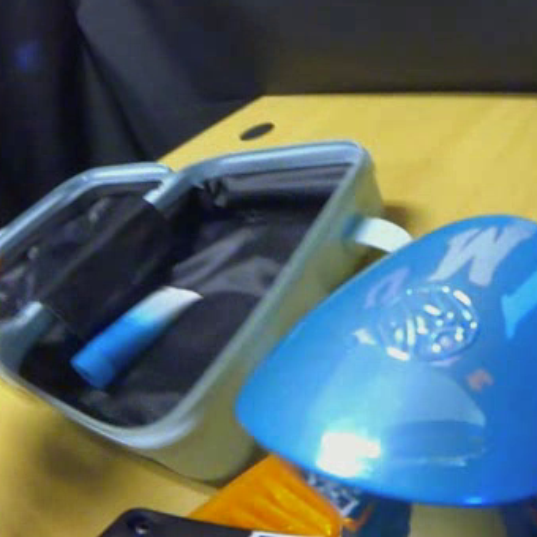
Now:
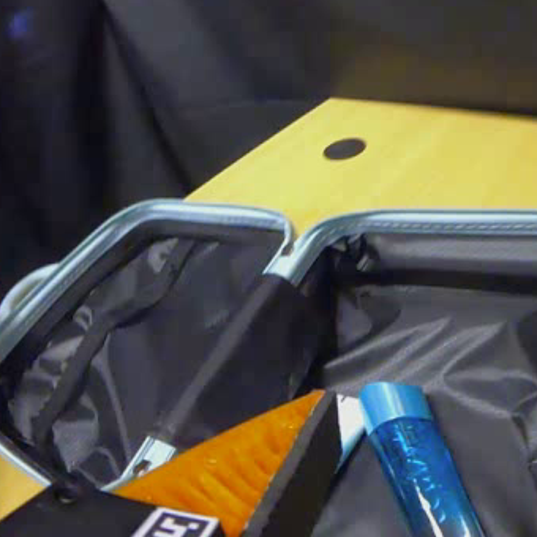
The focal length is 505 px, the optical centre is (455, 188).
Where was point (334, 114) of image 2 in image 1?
[260, 107]
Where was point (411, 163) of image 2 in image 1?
[301, 137]
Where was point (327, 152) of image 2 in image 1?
[243, 135]
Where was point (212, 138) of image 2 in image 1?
[172, 136]
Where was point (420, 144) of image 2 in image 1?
[313, 122]
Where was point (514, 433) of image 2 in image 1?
hidden
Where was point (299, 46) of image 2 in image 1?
[227, 51]
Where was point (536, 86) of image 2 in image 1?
[401, 63]
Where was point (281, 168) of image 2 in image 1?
[208, 150]
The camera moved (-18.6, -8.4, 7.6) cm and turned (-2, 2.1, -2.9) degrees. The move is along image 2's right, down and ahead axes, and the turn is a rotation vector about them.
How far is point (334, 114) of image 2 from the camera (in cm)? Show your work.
In image 1: (260, 107)
Lens distortion: too large to triangulate
Depth by eye ≈ 76.5 cm
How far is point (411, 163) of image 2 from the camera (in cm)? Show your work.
In image 1: (301, 137)
Lens distortion: too large to triangulate
Depth by eye ≈ 60.1 cm
